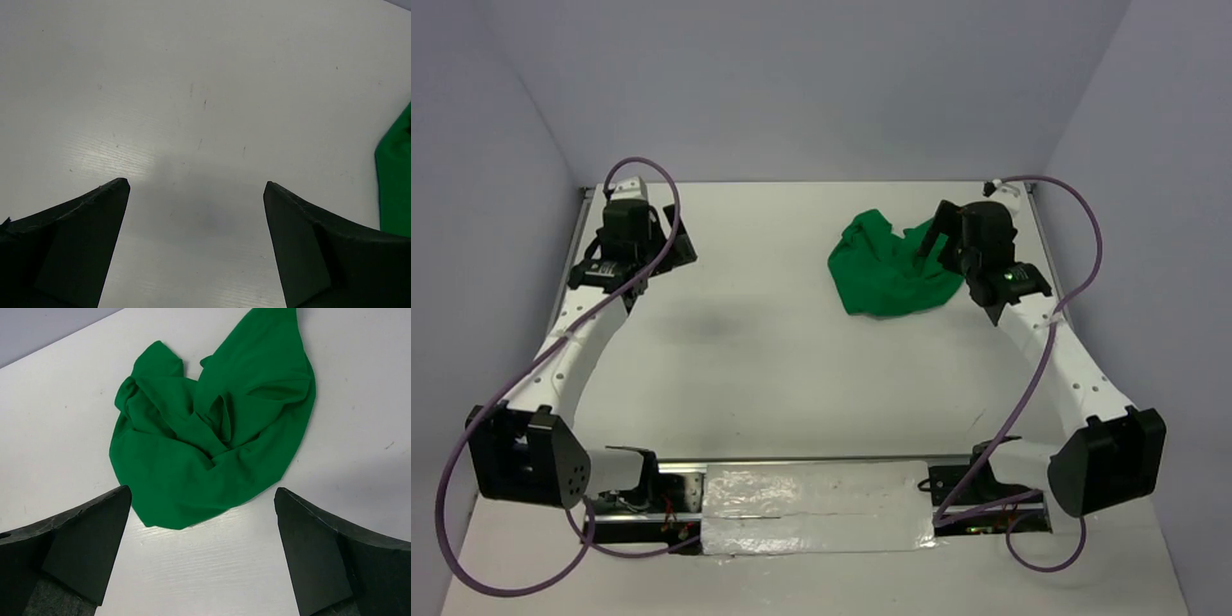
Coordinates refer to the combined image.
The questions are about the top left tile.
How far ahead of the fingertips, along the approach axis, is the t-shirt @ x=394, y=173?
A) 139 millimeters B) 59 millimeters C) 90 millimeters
A
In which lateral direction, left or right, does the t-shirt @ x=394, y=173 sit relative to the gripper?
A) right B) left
A
